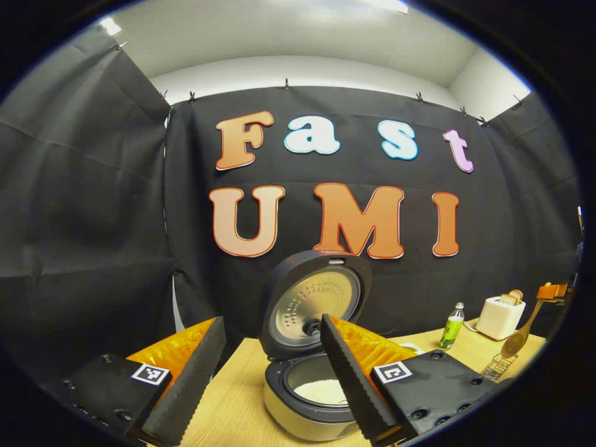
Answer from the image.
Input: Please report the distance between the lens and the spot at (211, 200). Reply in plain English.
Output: It's 83.5 centimeters away.
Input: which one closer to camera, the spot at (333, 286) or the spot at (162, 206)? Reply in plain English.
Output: The spot at (333, 286), it seems.
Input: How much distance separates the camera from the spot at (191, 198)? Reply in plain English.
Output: The depth is 85.9 centimeters.
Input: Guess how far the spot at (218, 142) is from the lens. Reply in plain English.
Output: Somewhere near 85.1 centimeters.
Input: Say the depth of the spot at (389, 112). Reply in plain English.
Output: Approximately 83.7 centimeters.
